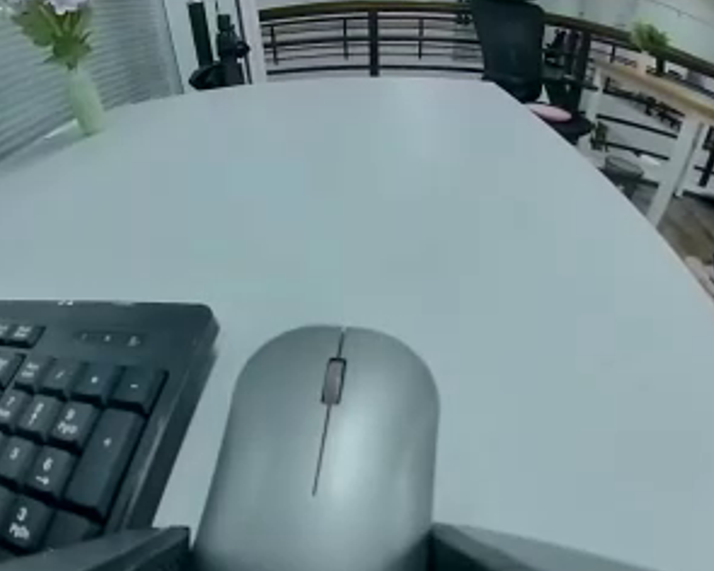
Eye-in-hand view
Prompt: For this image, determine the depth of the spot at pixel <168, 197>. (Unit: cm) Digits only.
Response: 30.1

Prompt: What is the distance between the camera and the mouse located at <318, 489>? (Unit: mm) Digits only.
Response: 73

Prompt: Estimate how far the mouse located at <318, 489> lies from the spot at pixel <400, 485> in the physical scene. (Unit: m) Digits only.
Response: 0.021

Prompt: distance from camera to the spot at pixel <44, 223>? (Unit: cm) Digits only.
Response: 28.6

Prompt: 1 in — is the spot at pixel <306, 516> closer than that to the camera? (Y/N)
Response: N

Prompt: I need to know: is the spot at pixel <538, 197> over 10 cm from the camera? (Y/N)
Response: Y

